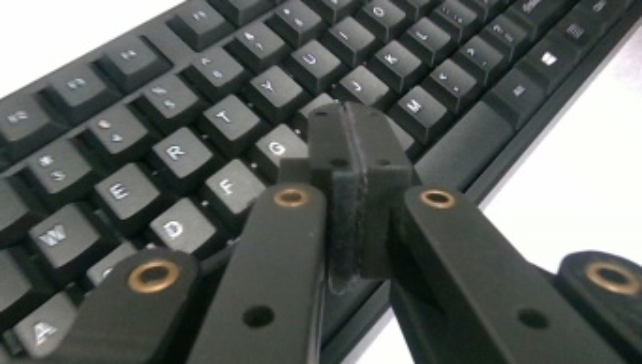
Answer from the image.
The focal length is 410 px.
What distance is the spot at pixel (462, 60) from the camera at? Around 15.3 cm.
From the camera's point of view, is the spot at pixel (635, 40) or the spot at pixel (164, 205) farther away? The spot at pixel (635, 40), it's more distant.
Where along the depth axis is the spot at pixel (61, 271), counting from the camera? I'd estimate 10.2 cm.
